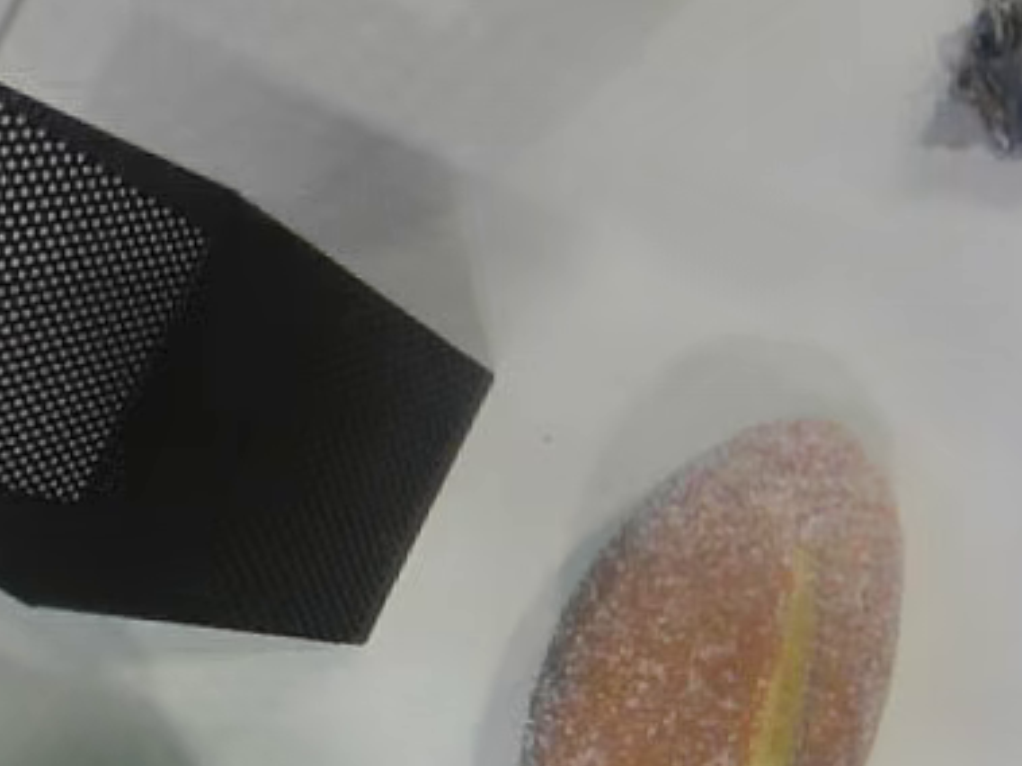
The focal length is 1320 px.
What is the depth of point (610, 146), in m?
0.309
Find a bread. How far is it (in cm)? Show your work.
Position in the image: (710, 710)
Edge pixels: (550, 642), (867, 757)
Apparent size = √((867 - 550)² + (757 - 642)²) = 337 px
True size ≈ 5.9 cm
Depth = focal length · true size / apparent size = 1320 · 5.9 / 337 = 23.1 cm
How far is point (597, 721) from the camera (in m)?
0.228
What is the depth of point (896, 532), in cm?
24.7
